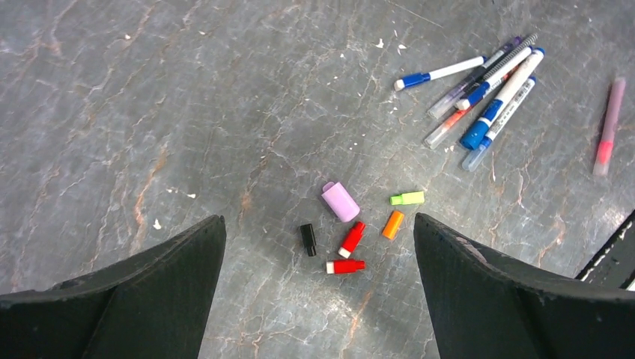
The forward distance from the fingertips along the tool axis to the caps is 11.5 cm.
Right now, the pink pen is 40.8 cm from the gripper tips.
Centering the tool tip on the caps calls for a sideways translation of 2.1 cm to the right.
